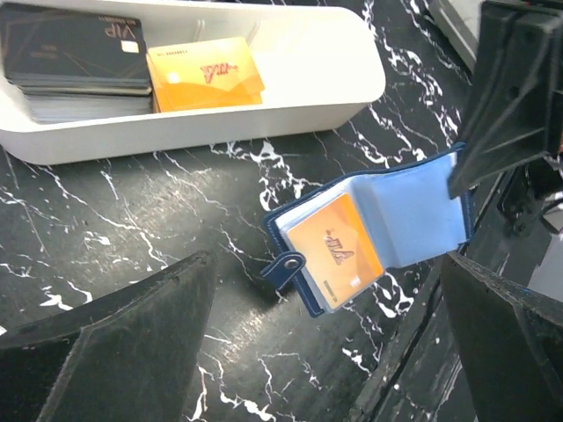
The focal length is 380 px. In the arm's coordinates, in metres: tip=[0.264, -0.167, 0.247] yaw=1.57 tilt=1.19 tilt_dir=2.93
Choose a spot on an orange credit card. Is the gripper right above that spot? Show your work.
Orange credit card: at (330, 237)
Spot straight below the gripper: (208, 292)
Error right in the image ~ 0.059 m
Error up in the image ~ 0.034 m
Image right, in the arm's axes = (cos(yaw), sin(yaw)) = (cos(1.57), sin(1.57)) = (0.001, 1.000)
Image up, in the arm's axes = (-sin(yaw), cos(yaw)) = (-1.000, 0.001)
Move = error right * image right + error up * image up = 0.059 * (0.001, 1.000) + 0.034 * (-1.000, 0.001) = (-0.034, 0.059) m
Target = tip + move = (0.264, -0.167) + (-0.034, 0.059) = (0.230, -0.108) m
Length of the move = sqrt((-0.034)**2 + 0.059**2) = 0.068 m
Lined up (within 0.02 m)? 0.068 >= 0.02, so no
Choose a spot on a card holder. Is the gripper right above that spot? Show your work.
Card holder: at (415, 220)
Spot straight below the gripper: (208, 292)
Error right in the image ~ 0.116 m
Error up in the image ~ 0.048 m
Image right, in the arm's axes = (cos(yaw), sin(yaw)) = (cos(1.57), sin(1.57)) = (0.001, 1.000)
Image up, in the arm's axes = (-sin(yaw), cos(yaw)) = (-1.000, 0.001)
Move = error right * image right + error up * image up = 0.116 * (0.001, 1.000) + 0.048 * (-1.000, 0.001) = (-0.048, 0.116) m
Target = tip + move = (0.264, -0.167) + (-0.048, 0.116) = (0.216, -0.051) m
Length of the move = sqrt((-0.048)**2 + 0.116**2) = 0.126 m
Lined up (within 0.02 m)? 0.126 >= 0.02, so no
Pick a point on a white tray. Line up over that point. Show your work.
White tray: at (315, 52)
Spot straight below the gripper: (208, 292)
Error right in the image ~ 0.091 m
Error up in the image ~ 0.271 m
Image right, in the arm's axes = (cos(yaw), sin(yaw)) = (cos(1.57), sin(1.57)) = (0.001, 1.000)
Image up, in the arm's axes = (-sin(yaw), cos(yaw)) = (-1.000, 0.001)
Move = error right * image right + error up * image up = 0.091 * (0.001, 1.000) + 0.271 * (-1.000, 0.001) = (-0.271, 0.091) m
Target = tip + move = (0.264, -0.167) + (-0.271, 0.091) = (-0.007, -0.076) m
Length of the move = sqrt((-0.271)**2 + 0.091**2) = 0.286 m
Lined up before the move (within 0.02 m)? 0.286 >= 0.02, so no
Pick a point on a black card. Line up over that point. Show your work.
Black card: at (61, 44)
Spot straight below the gripper: (208, 292)
Error right in the image ~ -0.131 m
Error up in the image ~ 0.165 m
Image right, in the arm's axes = (cos(yaw), sin(yaw)) = (cos(1.57), sin(1.57)) = (0.001, 1.000)
Image up, in the arm's axes = (-sin(yaw), cos(yaw)) = (-1.000, 0.001)
Move = error right * image right + error up * image up = -0.131 * (0.001, 1.000) + 0.165 * (-1.000, 0.001) = (-0.165, -0.131) m
Target = tip + move = (0.264, -0.167) + (-0.165, -0.131) = (0.099, -0.298) m
Length of the move = sqrt((-0.165)**2 + (-0.131)**2) = 0.211 m
Lined up before the move (within 0.02 m)? 0.211 >= 0.02, so no
